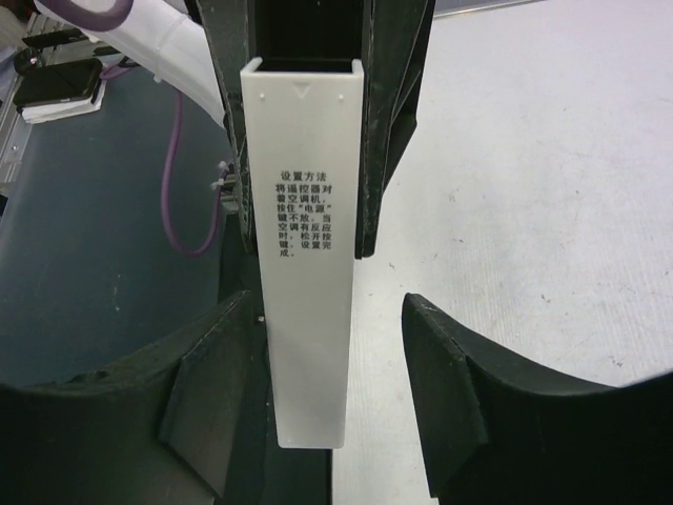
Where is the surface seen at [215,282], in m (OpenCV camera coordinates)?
(-0.141, 0.037, 0.490)

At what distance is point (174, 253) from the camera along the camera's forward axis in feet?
1.705

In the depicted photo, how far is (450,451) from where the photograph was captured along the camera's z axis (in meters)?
0.091

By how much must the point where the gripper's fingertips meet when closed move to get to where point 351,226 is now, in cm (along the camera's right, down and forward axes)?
(0.8, -2.6, -3.2)

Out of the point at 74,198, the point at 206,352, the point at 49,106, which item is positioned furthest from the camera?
the point at 49,106

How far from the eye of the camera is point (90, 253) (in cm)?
55.0

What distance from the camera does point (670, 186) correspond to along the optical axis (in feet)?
1.378

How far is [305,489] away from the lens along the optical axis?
0.386m

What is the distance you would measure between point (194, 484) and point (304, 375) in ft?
0.221

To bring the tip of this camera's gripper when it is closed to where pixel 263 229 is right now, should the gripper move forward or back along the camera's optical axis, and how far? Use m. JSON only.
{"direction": "back", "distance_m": 0.031}

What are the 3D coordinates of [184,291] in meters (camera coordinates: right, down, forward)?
(-0.179, 0.049, 0.494)

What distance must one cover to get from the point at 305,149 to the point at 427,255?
0.360 m

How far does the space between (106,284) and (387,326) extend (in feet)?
1.181

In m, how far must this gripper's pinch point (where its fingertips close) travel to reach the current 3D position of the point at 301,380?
0.031

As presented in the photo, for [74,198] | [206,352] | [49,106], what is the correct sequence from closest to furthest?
1. [206,352]
2. [74,198]
3. [49,106]

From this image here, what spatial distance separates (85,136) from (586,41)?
719mm

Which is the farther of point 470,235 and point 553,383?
point 470,235

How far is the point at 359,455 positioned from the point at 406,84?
35.0 cm

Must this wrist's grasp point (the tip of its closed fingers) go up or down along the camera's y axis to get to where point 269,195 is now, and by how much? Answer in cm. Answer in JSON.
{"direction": "up", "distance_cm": 3.4}

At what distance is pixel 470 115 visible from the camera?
1.656 ft

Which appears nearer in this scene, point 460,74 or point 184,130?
point 460,74

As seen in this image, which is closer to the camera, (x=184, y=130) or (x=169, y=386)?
(x=169, y=386)

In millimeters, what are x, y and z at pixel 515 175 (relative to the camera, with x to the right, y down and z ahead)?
(203, -85, 462)

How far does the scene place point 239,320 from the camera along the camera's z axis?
127 millimetres

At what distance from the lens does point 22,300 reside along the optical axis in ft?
1.791

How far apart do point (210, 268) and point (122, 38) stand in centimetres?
25.4

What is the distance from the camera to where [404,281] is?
1.454 feet
